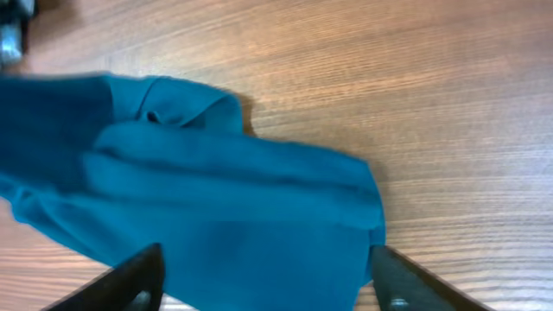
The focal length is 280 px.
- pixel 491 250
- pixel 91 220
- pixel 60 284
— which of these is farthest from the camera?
pixel 60 284

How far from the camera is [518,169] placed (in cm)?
23.1

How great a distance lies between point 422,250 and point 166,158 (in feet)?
0.838

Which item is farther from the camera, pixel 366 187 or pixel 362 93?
pixel 362 93

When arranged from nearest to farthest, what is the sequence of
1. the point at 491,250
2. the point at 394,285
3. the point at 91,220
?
the point at 394,285, the point at 491,250, the point at 91,220

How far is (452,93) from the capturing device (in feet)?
0.804

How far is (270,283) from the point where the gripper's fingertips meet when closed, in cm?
17.9

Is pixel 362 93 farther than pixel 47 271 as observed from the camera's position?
No

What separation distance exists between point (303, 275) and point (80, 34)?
38.6cm

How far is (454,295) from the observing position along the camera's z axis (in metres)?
0.061

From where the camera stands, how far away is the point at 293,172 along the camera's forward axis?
0.836 ft

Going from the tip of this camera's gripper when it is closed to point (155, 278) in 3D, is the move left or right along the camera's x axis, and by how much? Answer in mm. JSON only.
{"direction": "left", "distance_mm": 36}

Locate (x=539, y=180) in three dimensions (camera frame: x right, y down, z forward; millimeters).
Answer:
(218, 21, 227)

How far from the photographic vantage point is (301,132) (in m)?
0.276

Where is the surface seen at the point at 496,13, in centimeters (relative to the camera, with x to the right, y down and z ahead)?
(19.2, -12.2, 23.9)

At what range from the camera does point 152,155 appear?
0.285m

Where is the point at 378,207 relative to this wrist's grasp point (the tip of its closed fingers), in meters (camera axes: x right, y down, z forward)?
(0.089, 0.010, 0.142)

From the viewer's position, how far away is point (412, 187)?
0.819 feet

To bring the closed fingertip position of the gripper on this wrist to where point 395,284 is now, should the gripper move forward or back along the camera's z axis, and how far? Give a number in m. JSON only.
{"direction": "back", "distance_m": 0.018}

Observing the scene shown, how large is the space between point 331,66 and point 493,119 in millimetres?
147

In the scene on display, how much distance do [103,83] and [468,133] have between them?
0.367m

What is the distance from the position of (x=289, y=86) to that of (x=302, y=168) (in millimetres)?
85

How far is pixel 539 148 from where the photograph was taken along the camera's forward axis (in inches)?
8.99

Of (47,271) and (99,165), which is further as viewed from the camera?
(47,271)

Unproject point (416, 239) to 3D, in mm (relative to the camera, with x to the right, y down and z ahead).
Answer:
(127, 75, 247)

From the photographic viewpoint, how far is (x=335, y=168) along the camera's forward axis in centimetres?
24.9

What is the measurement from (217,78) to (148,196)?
0.142 m
